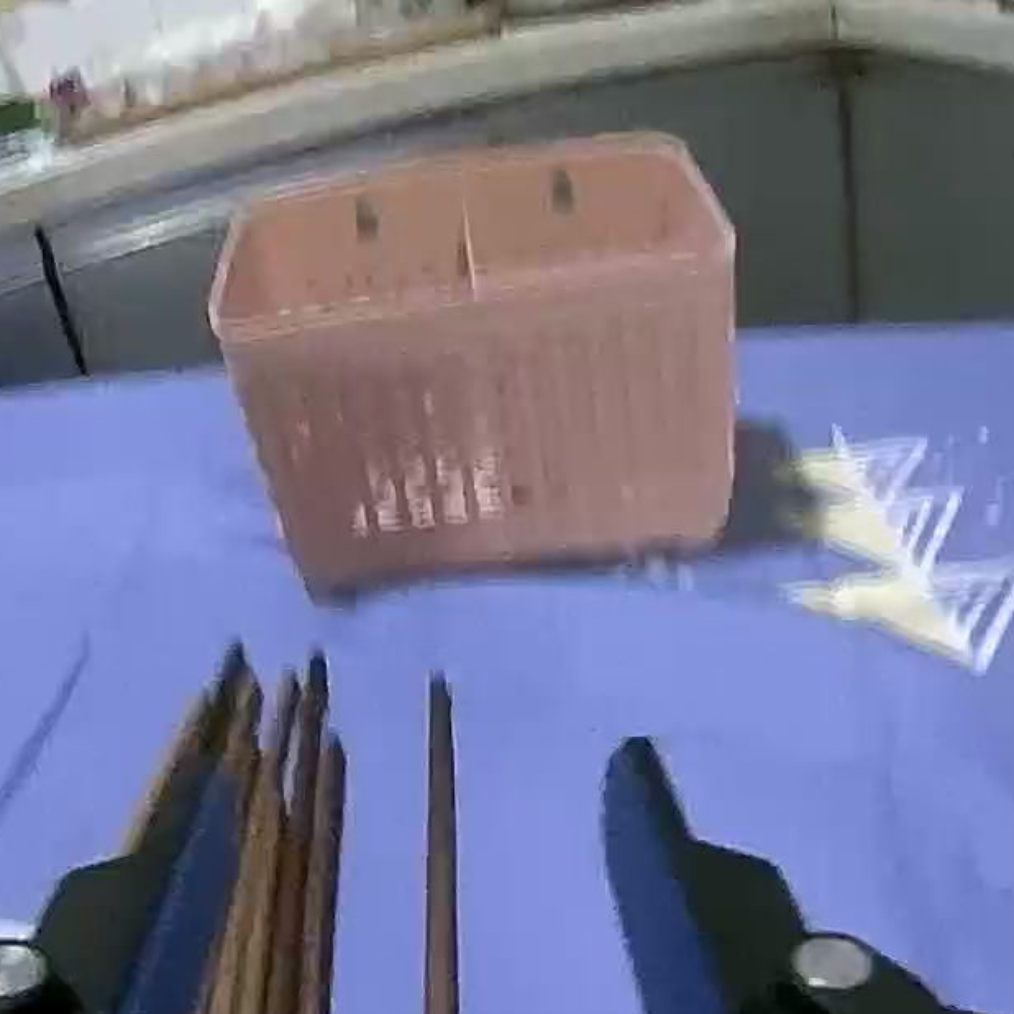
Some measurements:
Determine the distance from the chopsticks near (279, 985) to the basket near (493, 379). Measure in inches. 7.3
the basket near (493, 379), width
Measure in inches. 6.2
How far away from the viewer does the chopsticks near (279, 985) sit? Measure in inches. 8.9
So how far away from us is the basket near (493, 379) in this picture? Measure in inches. 12.1
